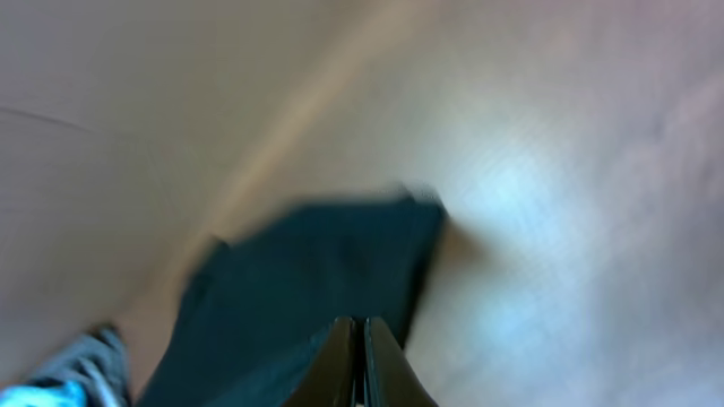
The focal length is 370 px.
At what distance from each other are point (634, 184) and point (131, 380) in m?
0.897

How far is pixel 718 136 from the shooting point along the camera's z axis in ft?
1.041

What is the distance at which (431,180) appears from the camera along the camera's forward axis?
448 mm

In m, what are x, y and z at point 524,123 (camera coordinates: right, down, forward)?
(0.181, -0.086, 0.399)

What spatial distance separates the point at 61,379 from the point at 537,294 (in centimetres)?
86.4

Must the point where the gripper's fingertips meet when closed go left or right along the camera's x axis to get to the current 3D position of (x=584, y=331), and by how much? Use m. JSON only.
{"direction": "right", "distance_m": 0.220}

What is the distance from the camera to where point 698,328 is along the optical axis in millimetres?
313

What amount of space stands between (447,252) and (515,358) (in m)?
0.131

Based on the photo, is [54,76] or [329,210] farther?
[329,210]

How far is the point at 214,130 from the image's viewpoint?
0.542m

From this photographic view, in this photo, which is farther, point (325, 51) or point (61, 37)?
point (325, 51)

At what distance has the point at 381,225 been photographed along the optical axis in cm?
45.7

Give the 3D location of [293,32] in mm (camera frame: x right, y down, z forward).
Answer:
(-88, -230, 494)

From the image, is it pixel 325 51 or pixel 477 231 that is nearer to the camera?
pixel 477 231

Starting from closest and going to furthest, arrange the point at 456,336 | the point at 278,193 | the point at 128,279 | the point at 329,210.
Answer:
the point at 456,336, the point at 329,210, the point at 278,193, the point at 128,279

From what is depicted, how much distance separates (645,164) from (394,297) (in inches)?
11.38

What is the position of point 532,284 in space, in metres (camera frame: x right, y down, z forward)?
(0.181, 0.086, 0.382)

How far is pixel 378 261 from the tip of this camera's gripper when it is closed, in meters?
0.352

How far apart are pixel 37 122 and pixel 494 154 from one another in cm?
49.8

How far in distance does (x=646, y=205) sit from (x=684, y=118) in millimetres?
84

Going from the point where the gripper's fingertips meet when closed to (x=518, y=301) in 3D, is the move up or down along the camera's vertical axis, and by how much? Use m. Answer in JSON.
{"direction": "down", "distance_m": 0.070}

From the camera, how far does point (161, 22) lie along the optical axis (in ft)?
1.269

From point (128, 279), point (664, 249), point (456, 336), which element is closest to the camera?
point (664, 249)

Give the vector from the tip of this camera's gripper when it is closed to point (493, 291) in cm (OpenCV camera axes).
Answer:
(14.8, 6.3, 30.5)

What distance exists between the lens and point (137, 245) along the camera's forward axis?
63.2 cm

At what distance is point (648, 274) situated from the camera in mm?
333

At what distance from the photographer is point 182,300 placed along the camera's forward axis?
25.67 inches
